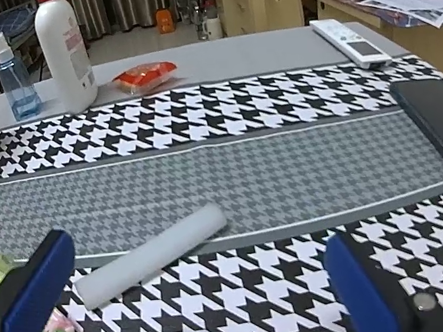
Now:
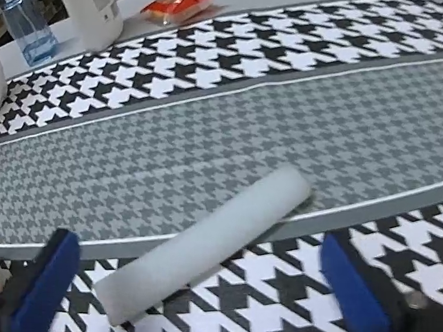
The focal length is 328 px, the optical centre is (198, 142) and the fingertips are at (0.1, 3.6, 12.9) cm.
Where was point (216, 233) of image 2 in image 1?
[158, 249]
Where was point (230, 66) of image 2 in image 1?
[180, 131]
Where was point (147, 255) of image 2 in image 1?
[110, 264]
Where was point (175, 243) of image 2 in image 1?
[130, 256]
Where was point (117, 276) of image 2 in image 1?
[90, 278]
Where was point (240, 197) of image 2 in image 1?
[176, 226]
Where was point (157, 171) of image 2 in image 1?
[121, 209]
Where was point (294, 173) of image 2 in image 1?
[215, 209]
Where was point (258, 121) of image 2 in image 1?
[196, 173]
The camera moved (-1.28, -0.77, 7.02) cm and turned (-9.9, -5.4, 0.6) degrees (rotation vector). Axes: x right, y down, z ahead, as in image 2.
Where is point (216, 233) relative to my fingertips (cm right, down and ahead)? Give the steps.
Match in image 1: (158, 249)
Lens distortion: too large to triangulate
Depth by eye ~ 13.5 cm
Right of the camera = (x - centre x) * depth / focal length = (216 - 198) * 13.5 / 328 = 0.7 cm
Down from the camera = (y - centre y) * depth / focal length = (233 - 142) * 13.5 / 328 = 3.7 cm
From the fingertips = (right, down, depth) - fingertips = (0.7, 3.7, 13.5) - (0.1, 3.6, 12.9) = (0.6, 0.1, 0.6) cm
If I closed now, would that point be between the fingertips? maybe
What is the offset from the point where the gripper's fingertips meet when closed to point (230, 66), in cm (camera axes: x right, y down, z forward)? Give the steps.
Match in image 1: (180, 131)
Lens distortion: too large to triangulate
Depth by eye ~ 24.3 cm
Right of the camera ~ 2.4 cm
Down from the camera ~ -5.8 cm
From the fingertips = (right, down, depth) - fingertips = (2.4, -5.8, 24.3) - (0.1, 3.6, 12.9) = (2.3, -9.4, 11.4) cm
If I closed now, would that point be between the fingertips? no
